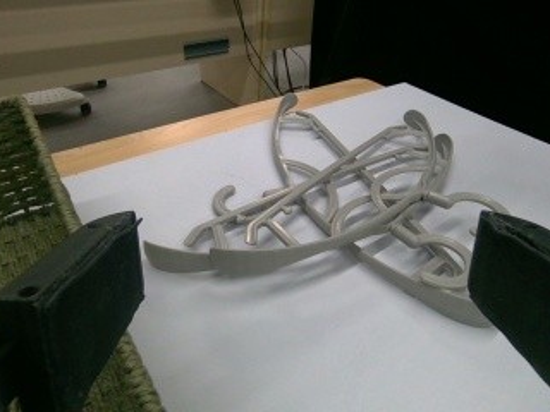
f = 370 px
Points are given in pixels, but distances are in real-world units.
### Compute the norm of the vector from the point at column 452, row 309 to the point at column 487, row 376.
5.3 cm

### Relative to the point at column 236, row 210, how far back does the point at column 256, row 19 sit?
124.4 cm

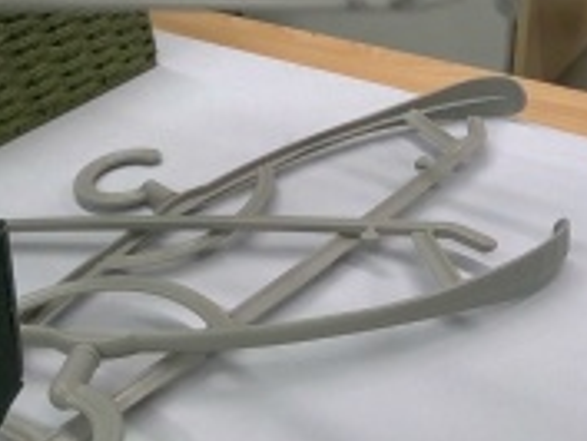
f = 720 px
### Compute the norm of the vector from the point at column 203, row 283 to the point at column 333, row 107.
19.0 cm

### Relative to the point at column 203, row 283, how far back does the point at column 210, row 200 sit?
5.7 cm

